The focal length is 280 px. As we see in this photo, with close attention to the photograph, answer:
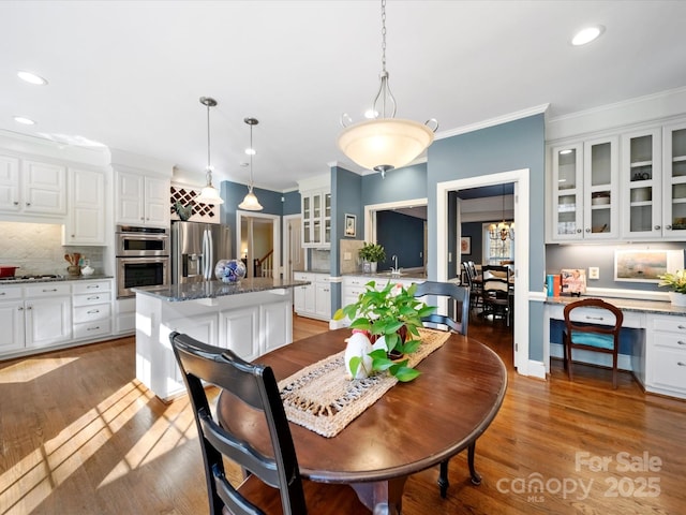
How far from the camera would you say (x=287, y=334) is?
3305 millimetres

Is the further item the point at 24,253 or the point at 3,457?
the point at 24,253

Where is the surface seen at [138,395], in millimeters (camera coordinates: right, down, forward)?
(-1783, 1203, 2486)

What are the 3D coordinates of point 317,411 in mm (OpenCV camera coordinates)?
(-79, 483, 893)

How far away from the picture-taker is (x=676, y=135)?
2.56 m

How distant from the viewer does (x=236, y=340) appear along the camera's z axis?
2832 millimetres

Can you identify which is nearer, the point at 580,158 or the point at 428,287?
the point at 428,287

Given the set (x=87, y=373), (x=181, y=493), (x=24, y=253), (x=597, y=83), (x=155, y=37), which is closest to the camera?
(x=181, y=493)

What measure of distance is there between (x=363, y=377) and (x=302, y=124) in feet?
9.58

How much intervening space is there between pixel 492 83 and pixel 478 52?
1.56ft

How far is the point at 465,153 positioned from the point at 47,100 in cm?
423

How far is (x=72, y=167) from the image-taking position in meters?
3.80

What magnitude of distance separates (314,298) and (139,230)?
9.66 feet

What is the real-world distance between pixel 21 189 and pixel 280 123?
329 cm

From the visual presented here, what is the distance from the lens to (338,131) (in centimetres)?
341

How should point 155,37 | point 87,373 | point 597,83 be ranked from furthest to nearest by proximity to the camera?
point 87,373
point 597,83
point 155,37

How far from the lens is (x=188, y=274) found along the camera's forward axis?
4.60 meters

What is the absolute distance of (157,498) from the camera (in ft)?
4.77

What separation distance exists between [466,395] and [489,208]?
8.02m

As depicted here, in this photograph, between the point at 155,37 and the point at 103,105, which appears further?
the point at 103,105

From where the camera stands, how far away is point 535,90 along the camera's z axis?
2520mm

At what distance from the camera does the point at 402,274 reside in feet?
16.2

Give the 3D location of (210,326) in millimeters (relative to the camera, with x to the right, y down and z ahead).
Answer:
(-1220, 637, 2623)
